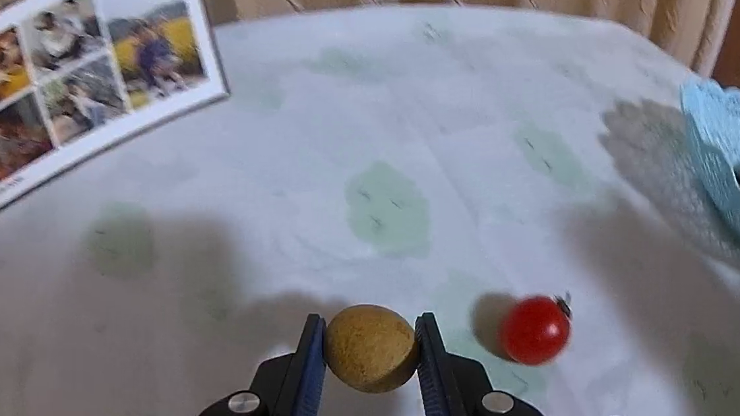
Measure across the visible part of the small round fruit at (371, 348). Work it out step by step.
True size ≈ 2.5 cm
Opposite edges: (369, 393), (373, 305)
Size in pixels = √((373 - 369)² + (393 - 305)²) = 88 px
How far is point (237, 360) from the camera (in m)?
0.156
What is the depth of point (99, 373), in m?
0.145
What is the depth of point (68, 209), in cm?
22.0
